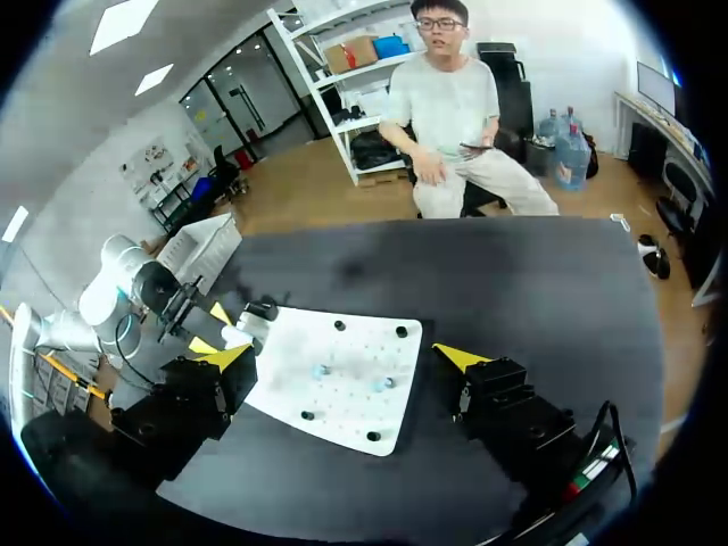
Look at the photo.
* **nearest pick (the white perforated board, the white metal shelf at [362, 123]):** the white perforated board
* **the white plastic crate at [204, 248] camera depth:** 478 millimeters
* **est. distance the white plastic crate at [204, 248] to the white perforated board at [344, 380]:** 431 millimeters
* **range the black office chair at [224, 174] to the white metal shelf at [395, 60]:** 2968 millimeters
